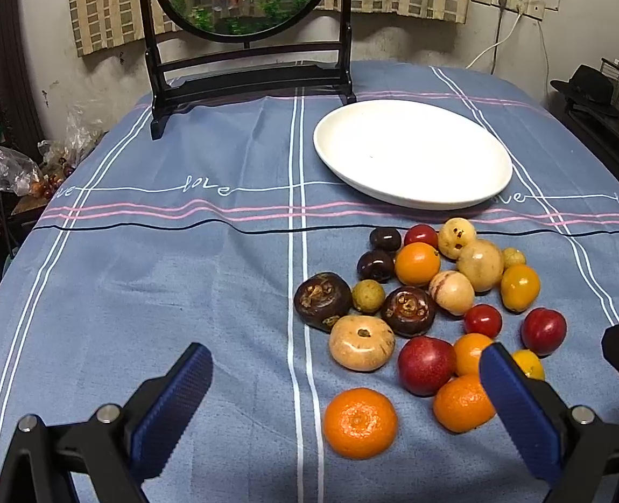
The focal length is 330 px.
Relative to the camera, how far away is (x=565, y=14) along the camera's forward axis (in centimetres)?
77.6

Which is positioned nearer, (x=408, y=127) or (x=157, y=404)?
(x=157, y=404)

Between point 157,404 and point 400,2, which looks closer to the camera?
point 157,404

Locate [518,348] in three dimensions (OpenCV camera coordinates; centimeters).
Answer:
(16.8, 8.0, 22.3)

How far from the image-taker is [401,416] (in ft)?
0.645

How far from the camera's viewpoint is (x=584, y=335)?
0.707 ft

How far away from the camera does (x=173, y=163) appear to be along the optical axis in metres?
0.424

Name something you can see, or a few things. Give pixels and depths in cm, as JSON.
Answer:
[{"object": "tangerine", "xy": [360, 422], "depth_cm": 17.1}]

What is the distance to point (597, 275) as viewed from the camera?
0.847 ft

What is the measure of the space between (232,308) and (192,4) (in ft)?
1.611

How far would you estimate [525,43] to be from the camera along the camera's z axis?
92.2 centimetres

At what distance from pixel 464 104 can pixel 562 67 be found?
106.3 cm

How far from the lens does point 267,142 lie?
43.5 centimetres

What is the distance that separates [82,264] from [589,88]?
152.4 cm

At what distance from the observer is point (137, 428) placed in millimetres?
65

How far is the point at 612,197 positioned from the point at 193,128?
2.191 ft

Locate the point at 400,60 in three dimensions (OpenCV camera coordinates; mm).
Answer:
(325, -723, 1060)

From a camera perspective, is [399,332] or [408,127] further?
[408,127]
